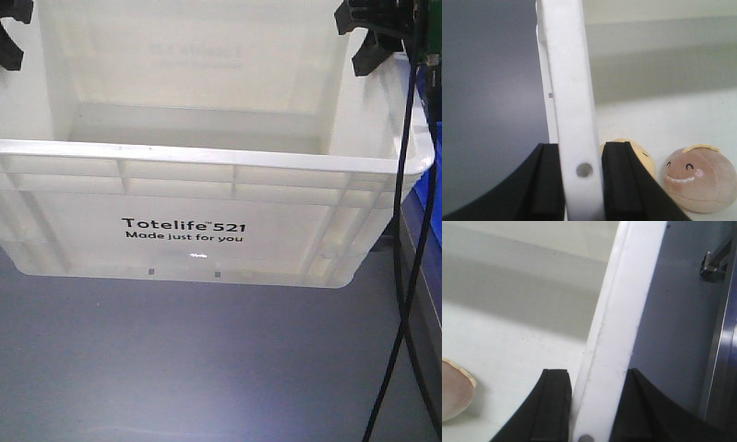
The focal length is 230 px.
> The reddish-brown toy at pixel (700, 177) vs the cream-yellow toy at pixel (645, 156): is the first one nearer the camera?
yes
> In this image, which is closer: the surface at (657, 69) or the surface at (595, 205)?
the surface at (595, 205)
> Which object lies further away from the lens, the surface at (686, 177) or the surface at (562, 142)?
the surface at (686, 177)
